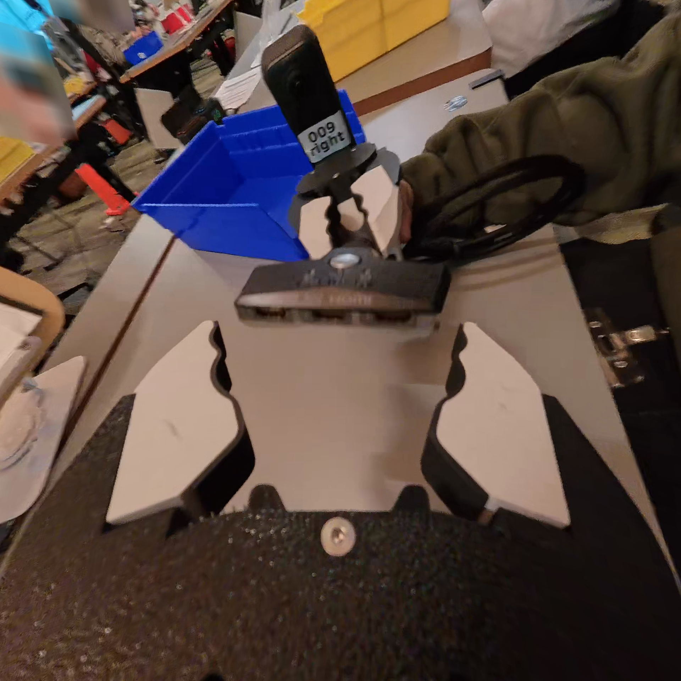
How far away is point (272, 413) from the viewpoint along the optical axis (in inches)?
11.29

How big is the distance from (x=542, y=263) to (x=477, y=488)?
0.28 meters

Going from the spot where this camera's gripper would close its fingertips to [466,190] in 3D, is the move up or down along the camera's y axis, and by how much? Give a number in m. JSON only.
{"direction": "up", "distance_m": 0.120}

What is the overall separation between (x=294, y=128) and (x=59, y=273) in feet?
11.53

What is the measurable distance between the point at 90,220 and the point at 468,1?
3.92 metres

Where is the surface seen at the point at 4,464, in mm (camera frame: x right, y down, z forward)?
(-451, 166, 383)

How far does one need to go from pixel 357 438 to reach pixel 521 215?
0.26 m

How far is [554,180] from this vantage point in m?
0.24

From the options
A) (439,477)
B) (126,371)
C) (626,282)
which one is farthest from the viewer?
(126,371)

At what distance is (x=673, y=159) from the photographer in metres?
0.23

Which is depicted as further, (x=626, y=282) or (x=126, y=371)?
(x=126, y=371)

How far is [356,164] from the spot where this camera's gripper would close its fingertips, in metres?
0.16

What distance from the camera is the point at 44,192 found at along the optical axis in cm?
141.2

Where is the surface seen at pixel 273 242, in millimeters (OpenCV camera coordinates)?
(-83, -122, 356)

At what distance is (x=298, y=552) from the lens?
0.05m

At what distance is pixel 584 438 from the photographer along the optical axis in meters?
0.07

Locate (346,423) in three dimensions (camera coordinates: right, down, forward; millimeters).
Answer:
(6, 74, 255)

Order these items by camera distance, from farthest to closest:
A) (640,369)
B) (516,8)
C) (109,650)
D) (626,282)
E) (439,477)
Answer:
(516,8) → (626,282) → (640,369) → (439,477) → (109,650)

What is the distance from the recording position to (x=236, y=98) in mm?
828

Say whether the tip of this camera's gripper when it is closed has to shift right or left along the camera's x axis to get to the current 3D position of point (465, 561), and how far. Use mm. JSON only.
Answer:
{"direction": "right", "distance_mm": 21}

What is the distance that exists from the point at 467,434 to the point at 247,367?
293 mm

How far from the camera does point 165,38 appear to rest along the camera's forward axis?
104.66 inches

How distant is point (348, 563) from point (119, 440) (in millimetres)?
61

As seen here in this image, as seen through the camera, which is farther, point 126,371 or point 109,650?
point 126,371

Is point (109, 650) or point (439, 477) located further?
point (439, 477)

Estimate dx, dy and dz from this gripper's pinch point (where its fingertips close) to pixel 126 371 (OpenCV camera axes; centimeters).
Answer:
(-30.4, 5.5, 26.3)

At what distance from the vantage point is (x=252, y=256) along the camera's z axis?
1.398 feet
